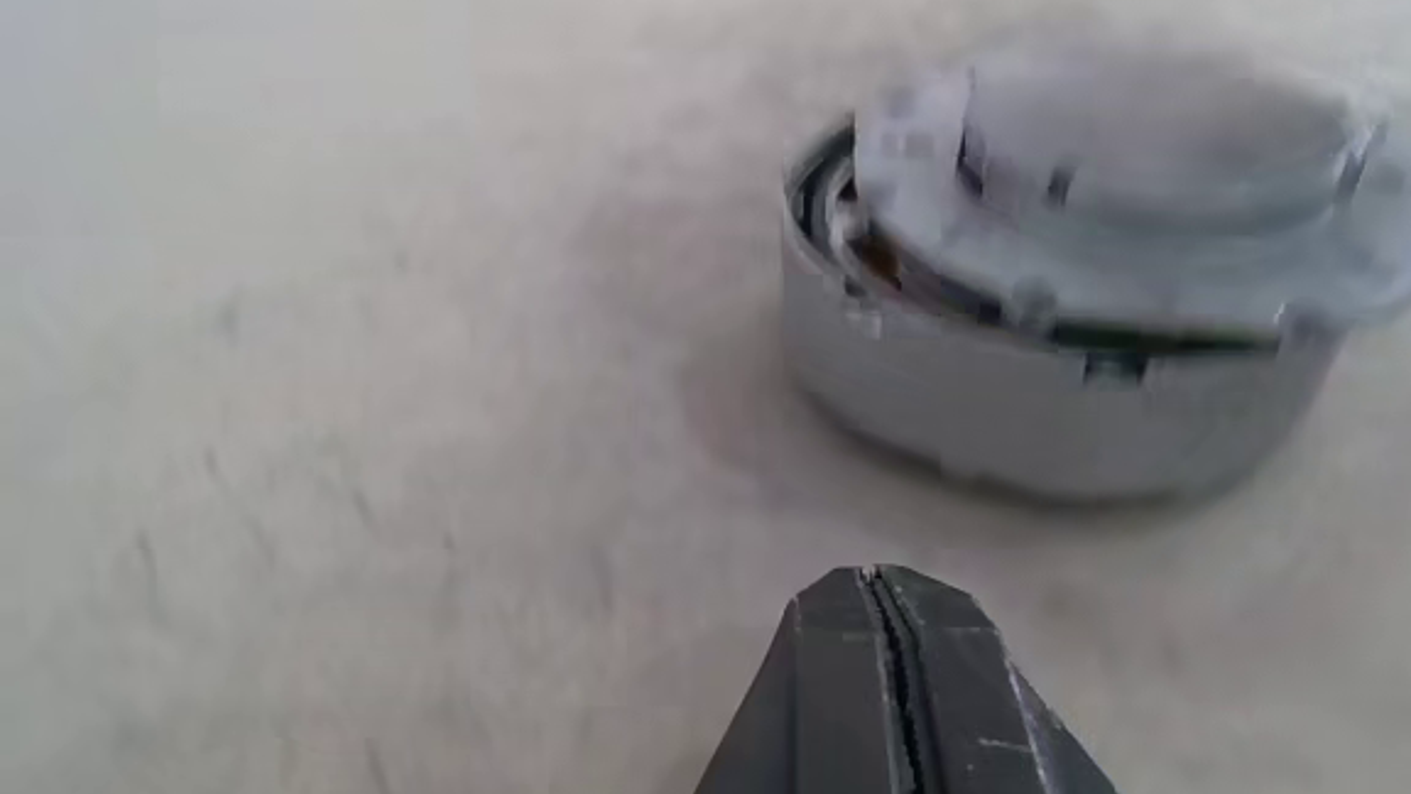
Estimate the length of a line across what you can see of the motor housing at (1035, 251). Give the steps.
Real span ≈ 7.7 cm
Endpoints: (785, 193), (1355, 326)
Apparent span = √((1355 − 785)² + (326 − 193)²) = 585 px
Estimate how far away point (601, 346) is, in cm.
15.5
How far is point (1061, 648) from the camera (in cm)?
11.0
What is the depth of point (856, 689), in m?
0.075
